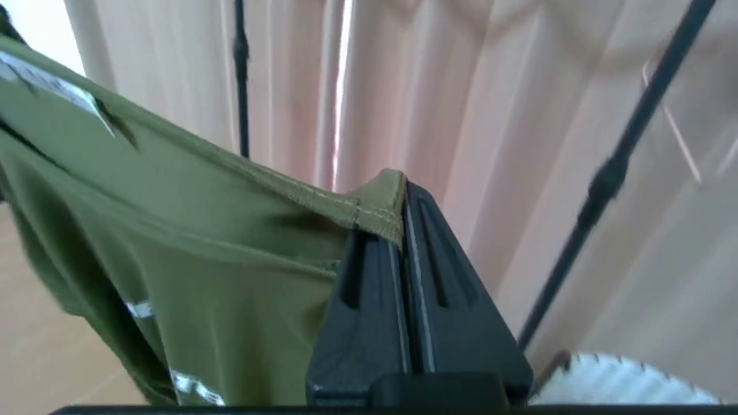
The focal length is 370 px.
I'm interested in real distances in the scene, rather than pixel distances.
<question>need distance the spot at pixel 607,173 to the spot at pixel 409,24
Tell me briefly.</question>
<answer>Roughly 461 millimetres in a straight line.</answer>
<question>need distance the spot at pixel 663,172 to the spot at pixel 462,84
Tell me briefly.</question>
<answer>Roughly 367 millimetres in a straight line.</answer>
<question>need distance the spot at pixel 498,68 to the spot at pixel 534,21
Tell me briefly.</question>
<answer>Roughly 96 millimetres in a straight line.</answer>
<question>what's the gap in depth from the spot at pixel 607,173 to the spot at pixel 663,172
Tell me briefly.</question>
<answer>Around 142 millimetres, I think.</answer>
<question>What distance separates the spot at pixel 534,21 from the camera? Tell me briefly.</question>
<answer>Looks like 577 millimetres.</answer>
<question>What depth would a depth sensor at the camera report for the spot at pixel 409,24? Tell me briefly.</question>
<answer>The depth is 719 millimetres.</answer>
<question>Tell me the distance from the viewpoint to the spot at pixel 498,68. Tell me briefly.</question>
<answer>I'd say 658 millimetres.</answer>
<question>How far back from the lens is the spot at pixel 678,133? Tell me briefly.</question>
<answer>Depth: 560 millimetres.</answer>
